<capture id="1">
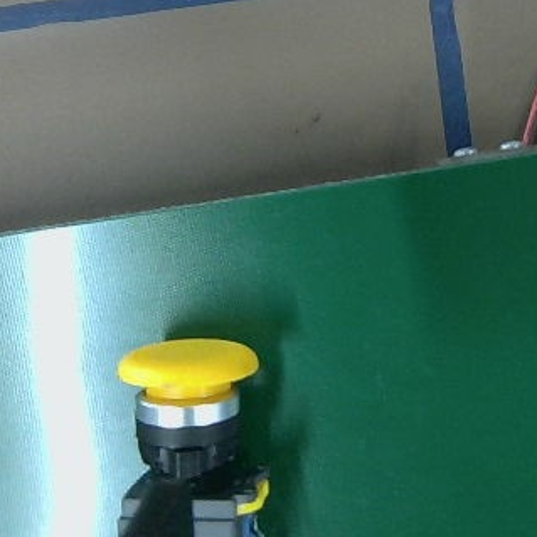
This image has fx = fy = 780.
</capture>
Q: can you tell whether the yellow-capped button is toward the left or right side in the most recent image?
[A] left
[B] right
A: A
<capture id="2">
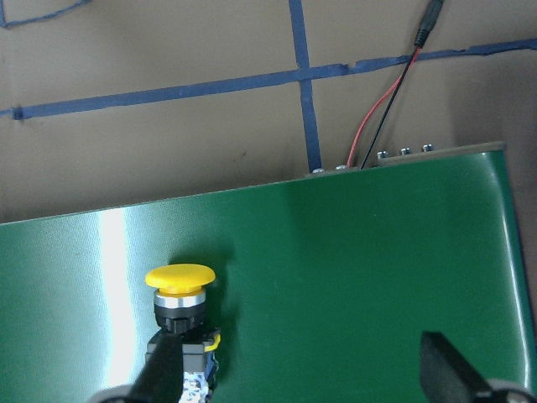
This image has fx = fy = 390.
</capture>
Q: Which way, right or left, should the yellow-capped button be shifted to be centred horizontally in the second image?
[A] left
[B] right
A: B
